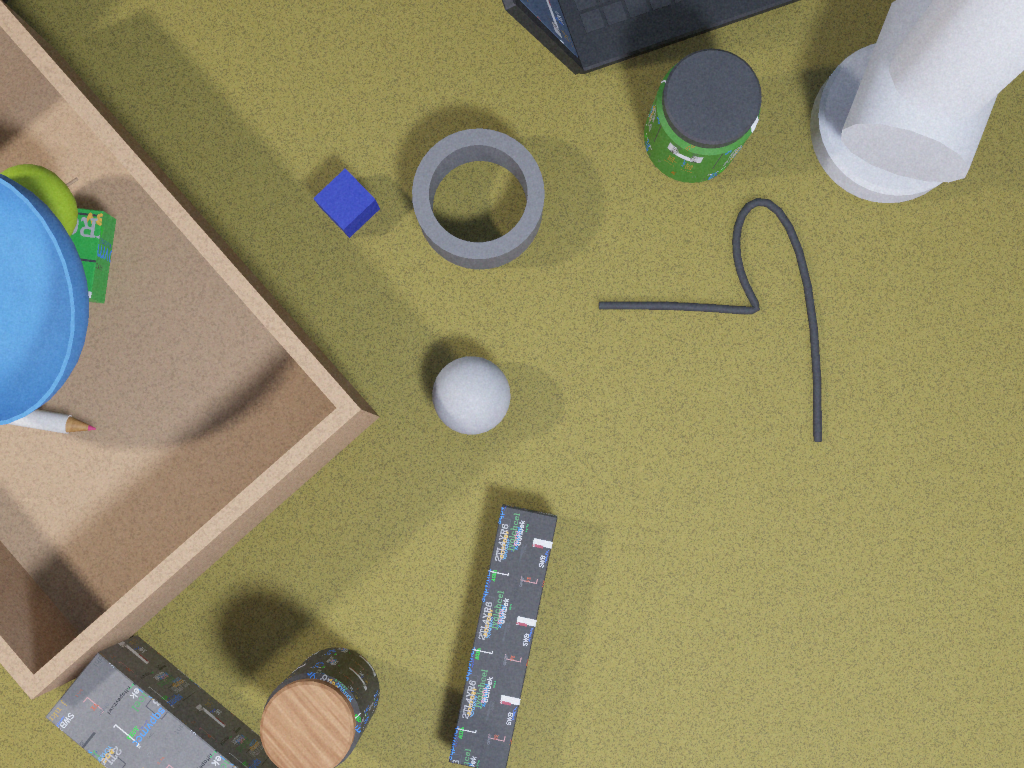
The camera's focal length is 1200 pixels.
The cube at column 347, row 203 sits 933 mm from the camera.
The distance between the lens and the spot at pixel column 249, row 121 is 973 mm.
Seen from the camera, the box at column 503, row 638 lies at a depth of 904 mm.
The camera sees the ball at column 471, row 395 at a depth of 896 mm.
The spot at pixel column 394, row 200 lies at roughly 968 mm from the camera.
The Euclidean distance from the spot at pixel column 30, row 362 to the cube at column 347, row 203 measures 263 mm.
The 3D distance between the box at column 503, row 638 and the spot at pixel column 394, row 200 comes to 357 mm.
